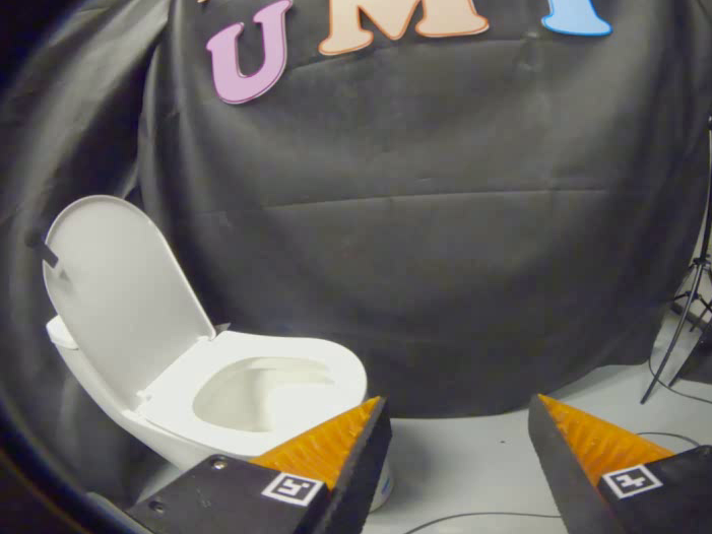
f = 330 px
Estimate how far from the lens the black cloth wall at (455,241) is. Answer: Approx. 24.3 in
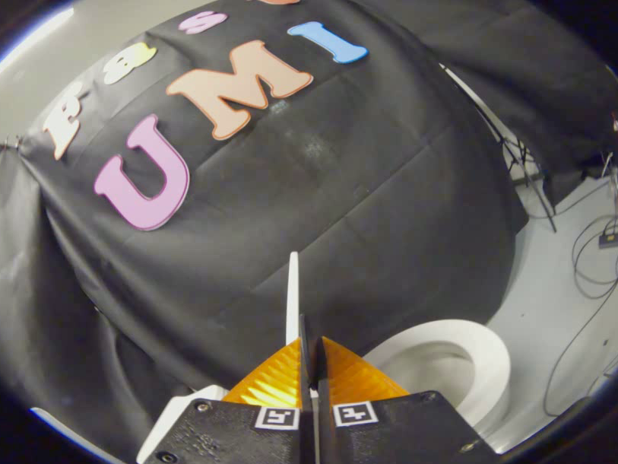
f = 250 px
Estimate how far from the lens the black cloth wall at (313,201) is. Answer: Approx. 22.8 in
